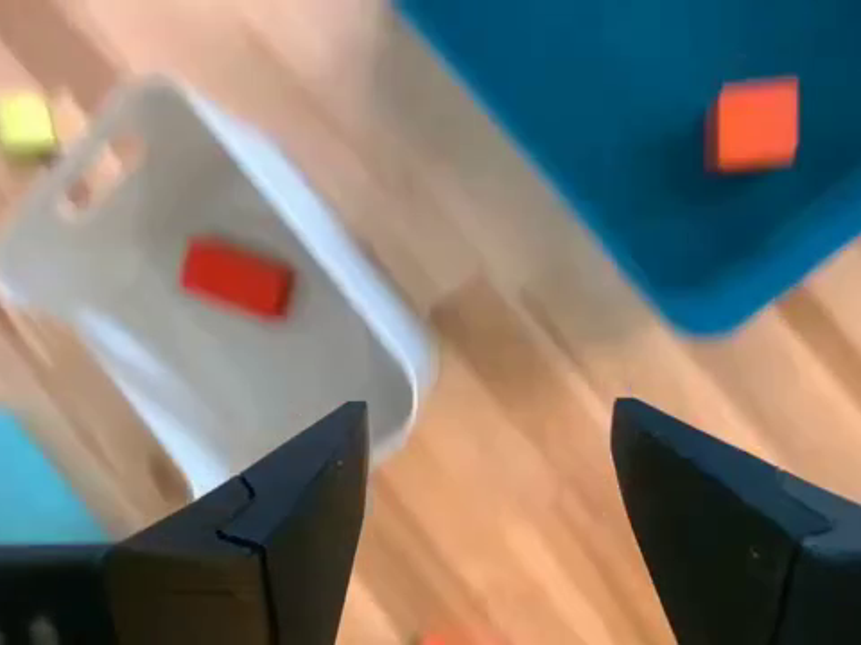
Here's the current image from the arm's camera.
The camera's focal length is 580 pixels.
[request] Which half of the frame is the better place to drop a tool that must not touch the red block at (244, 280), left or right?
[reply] Right
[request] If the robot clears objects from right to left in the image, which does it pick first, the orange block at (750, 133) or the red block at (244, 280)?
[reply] The orange block
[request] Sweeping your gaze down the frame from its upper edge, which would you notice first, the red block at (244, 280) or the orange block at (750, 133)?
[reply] The orange block
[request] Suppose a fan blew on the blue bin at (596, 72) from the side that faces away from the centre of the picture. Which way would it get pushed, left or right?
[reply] Left
